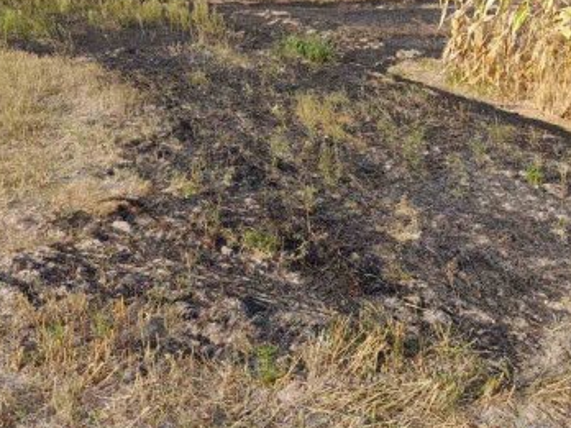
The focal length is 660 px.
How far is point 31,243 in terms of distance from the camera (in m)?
3.78

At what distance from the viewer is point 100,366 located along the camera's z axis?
109 inches

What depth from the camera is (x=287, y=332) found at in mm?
3039

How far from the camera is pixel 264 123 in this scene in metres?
5.88

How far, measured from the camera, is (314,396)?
8.71ft

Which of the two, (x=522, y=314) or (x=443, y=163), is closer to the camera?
(x=522, y=314)

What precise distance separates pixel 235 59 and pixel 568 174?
4.43 meters

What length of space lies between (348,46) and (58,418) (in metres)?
7.35

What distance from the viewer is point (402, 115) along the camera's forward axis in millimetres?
6041

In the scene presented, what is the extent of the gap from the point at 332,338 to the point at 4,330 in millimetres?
1476

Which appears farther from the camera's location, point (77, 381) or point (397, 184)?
point (397, 184)

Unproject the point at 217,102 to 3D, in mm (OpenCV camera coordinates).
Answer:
(-663, -1091, 6448)

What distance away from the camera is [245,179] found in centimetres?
469

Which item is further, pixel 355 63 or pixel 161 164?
pixel 355 63

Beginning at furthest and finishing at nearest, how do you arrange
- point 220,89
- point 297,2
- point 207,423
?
point 297,2 > point 220,89 > point 207,423

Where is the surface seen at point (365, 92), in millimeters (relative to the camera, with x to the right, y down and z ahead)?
(814, -1242, 6717)

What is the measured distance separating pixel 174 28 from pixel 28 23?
85.9 inches

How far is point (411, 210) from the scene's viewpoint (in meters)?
4.24

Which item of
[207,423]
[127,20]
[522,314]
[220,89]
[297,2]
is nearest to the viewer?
[207,423]

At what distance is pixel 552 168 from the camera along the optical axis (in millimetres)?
4871

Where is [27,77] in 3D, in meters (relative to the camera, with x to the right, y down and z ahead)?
(-2.74, -1.45, 7.04)

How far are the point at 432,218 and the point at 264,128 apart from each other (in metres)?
2.09

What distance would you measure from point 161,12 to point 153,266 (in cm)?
811
